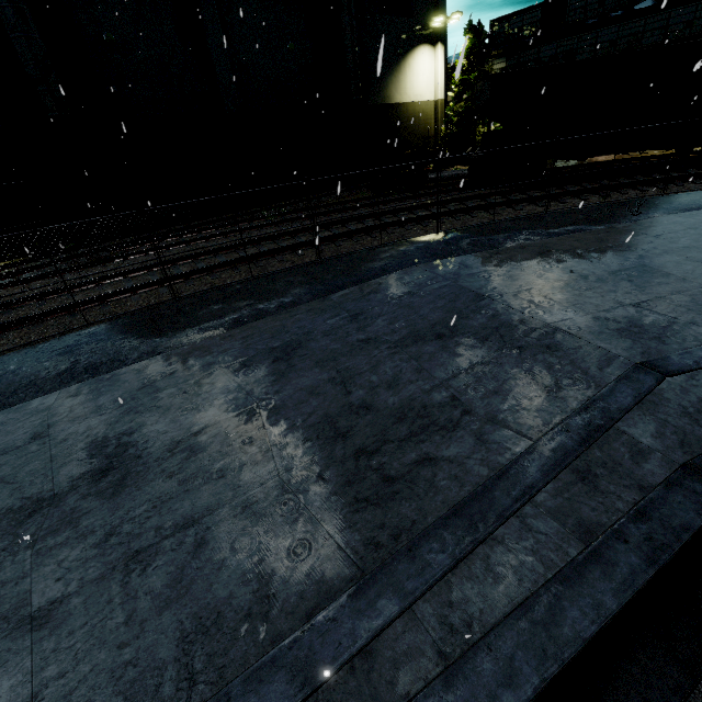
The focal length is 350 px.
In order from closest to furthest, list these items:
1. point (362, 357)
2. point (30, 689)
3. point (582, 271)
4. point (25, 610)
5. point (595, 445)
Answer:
point (30, 689)
point (25, 610)
point (595, 445)
point (362, 357)
point (582, 271)

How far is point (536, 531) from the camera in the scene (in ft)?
8.64

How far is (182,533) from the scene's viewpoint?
298 centimetres

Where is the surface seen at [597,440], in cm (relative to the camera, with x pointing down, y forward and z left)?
(84, 328, -230)

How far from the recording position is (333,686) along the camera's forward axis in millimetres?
2025

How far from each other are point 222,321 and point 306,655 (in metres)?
6.12

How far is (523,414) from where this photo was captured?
367cm

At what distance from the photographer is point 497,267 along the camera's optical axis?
24.5ft

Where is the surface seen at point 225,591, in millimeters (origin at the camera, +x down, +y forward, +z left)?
(1736, 2531, 906)

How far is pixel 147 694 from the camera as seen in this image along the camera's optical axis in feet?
6.85

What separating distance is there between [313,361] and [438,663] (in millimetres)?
3642

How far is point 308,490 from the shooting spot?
10.5 ft

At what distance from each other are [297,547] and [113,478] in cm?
222

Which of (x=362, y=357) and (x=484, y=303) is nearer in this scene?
(x=362, y=357)

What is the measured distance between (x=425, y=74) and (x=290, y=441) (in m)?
35.6

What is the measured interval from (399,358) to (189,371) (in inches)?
125

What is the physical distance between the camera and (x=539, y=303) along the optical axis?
5789mm

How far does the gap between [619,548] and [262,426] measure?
3326mm

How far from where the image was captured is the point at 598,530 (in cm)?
259

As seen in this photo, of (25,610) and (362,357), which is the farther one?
(362,357)

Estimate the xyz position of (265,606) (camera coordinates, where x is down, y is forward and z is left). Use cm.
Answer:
(176, 242, 59)

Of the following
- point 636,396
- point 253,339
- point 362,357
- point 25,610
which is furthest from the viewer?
point 253,339
